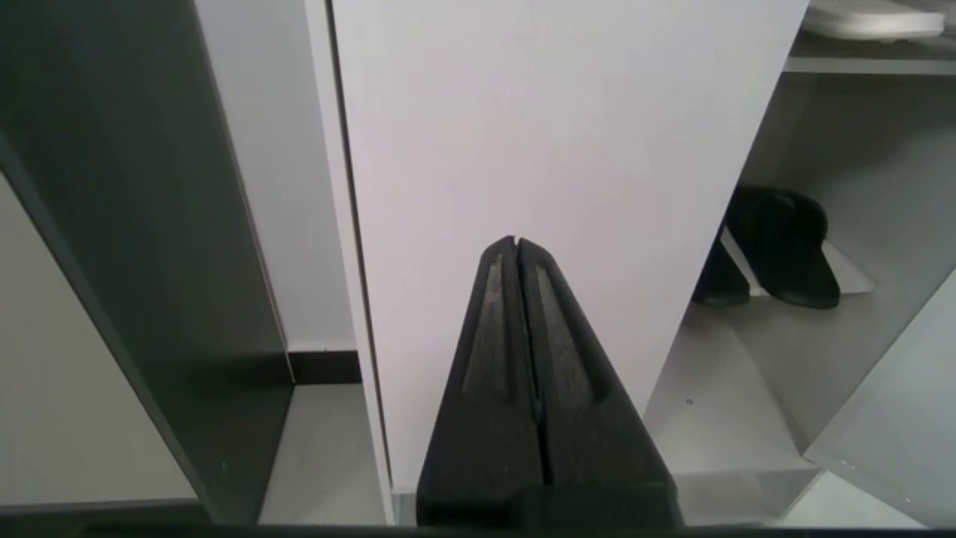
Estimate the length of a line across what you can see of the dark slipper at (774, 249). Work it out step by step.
True size ≈ 8.9 cm
Endpoints: (744, 255), (822, 240)
Size in pixels = √((822 - 744)² + (255 - 240)²) = 79 px
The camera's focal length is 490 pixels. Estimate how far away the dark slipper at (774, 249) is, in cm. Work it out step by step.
Depth = focal length · true size / size in pixels = 490 · 8.9 / 79 = 55.2 cm
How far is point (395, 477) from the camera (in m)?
0.53
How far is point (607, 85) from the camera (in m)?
0.29
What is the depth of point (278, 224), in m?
0.67
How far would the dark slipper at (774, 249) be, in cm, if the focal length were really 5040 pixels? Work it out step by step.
Depth = focal length · true size / size in pixels = 5040 · 8.9 / 79 = 567.8 cm
